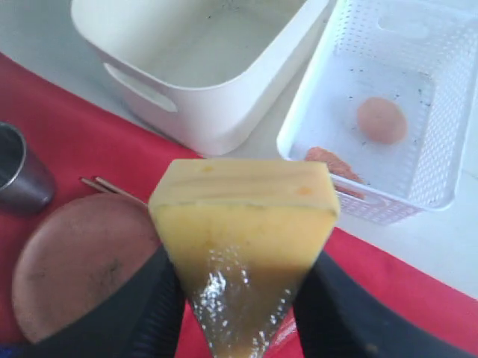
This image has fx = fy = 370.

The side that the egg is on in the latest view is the right.
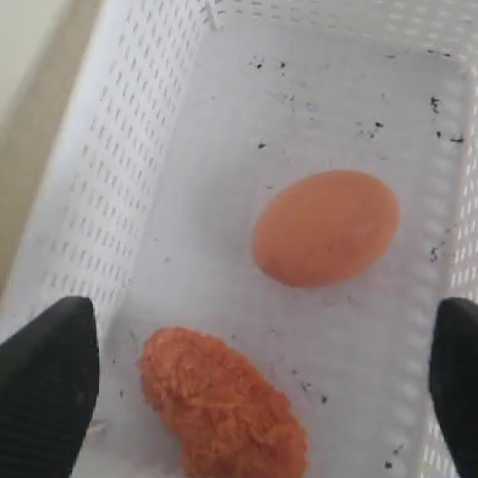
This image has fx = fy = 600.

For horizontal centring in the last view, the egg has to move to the left.
